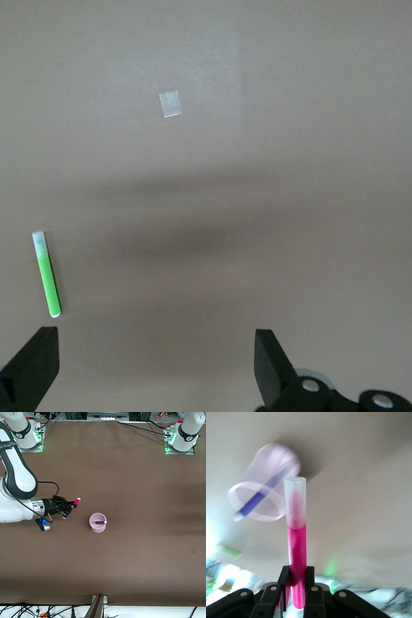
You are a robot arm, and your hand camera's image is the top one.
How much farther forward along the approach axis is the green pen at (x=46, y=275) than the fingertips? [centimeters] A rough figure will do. 31 cm
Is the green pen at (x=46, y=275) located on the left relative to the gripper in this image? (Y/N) Y
